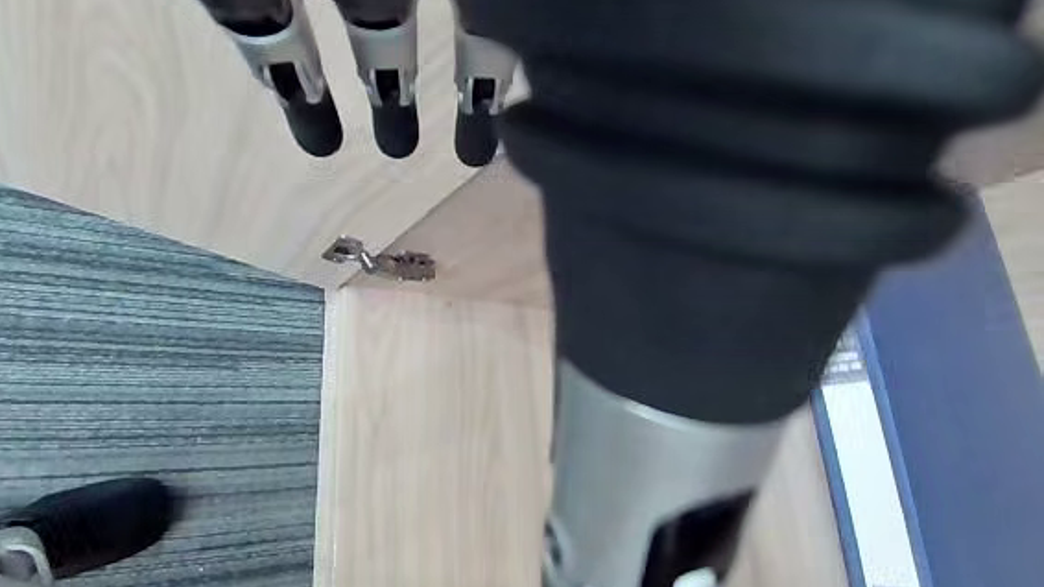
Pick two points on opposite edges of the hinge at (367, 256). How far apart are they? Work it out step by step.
True size ~ 9.9 cm
Edges: (329, 248), (435, 272)
Size in pixels = sqrt((435 - 329)**2 + (272 - 248)**2) = 109 px
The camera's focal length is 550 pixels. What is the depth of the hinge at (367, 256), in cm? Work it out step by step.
Depth = focal length * true size / size in pixels = 550 * 9.9 / 109 = 50.0 cm
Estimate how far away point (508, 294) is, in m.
0.617
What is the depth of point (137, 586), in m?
0.482
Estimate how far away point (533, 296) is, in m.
0.630
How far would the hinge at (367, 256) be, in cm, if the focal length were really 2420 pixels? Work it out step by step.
Depth = focal length * true size / size in pixels = 2420 * 9.9 / 109 = 219.8 cm
